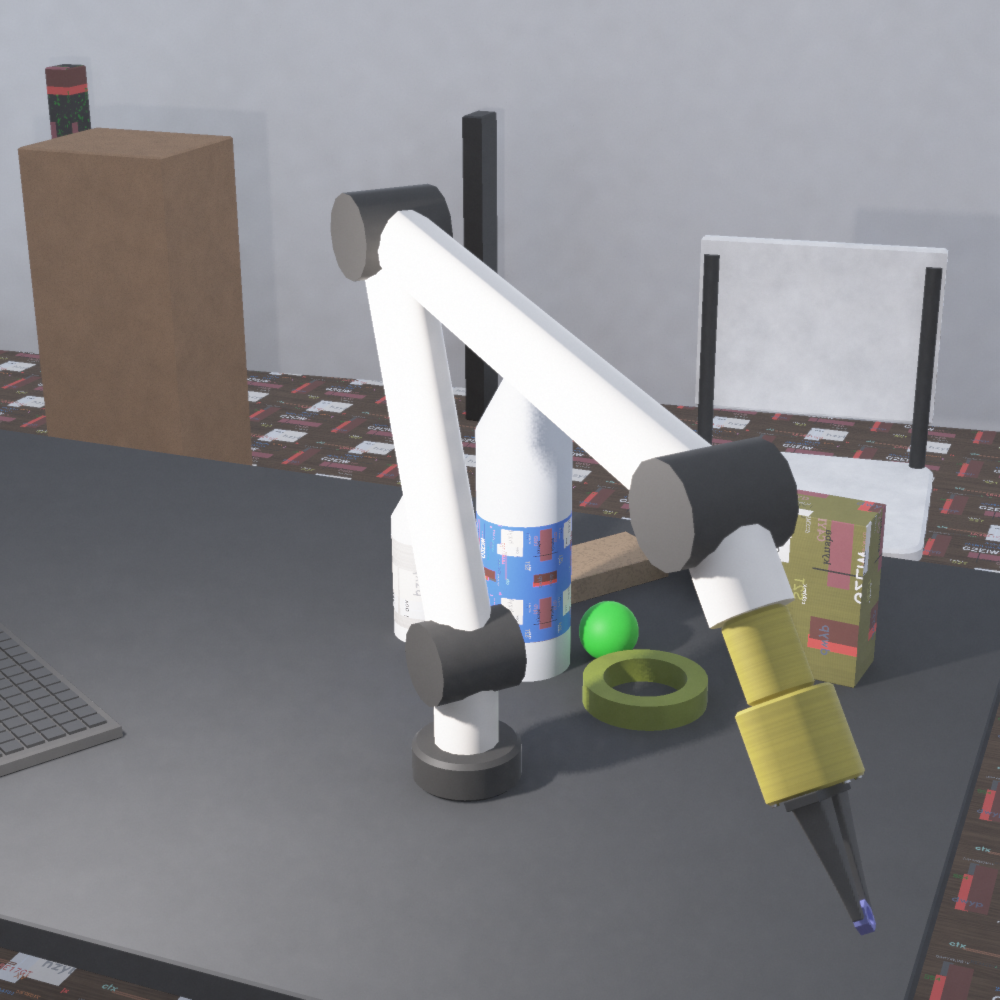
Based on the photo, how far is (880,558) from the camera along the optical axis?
158.6 cm

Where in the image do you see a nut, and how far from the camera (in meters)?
(867,920), 0.968 meters

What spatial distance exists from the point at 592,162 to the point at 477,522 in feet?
10.696

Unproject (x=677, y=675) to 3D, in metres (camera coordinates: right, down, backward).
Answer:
(0.163, 0.161, -1.572)

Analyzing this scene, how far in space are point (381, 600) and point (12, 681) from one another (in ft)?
1.265

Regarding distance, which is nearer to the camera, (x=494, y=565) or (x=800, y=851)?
(x=800, y=851)

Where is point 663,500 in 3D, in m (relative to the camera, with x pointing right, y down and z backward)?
(0.096, 0.000, -1.007)

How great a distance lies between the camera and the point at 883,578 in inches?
71.31

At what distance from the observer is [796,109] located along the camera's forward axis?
448.3 cm

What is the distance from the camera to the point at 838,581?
1550 millimetres

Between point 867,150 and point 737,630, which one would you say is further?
point 867,150

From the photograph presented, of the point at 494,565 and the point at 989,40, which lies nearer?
the point at 494,565

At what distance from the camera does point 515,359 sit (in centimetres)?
116.8

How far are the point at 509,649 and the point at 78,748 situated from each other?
394mm

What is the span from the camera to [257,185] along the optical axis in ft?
16.334

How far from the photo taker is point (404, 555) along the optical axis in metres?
1.639

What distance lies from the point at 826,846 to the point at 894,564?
925mm

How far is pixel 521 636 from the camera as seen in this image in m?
1.380
